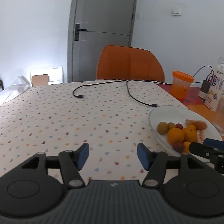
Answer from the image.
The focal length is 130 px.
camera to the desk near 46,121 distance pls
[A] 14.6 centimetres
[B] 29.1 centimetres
B
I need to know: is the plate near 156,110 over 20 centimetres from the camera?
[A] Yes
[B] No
A
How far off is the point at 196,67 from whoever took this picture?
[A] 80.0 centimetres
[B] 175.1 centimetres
A
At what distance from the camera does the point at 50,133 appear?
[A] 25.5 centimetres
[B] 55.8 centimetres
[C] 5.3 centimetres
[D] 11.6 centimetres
A
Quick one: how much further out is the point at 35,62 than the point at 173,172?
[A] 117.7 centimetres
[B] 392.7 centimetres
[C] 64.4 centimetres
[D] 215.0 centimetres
A
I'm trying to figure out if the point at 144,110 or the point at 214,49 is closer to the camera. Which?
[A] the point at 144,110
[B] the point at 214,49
A
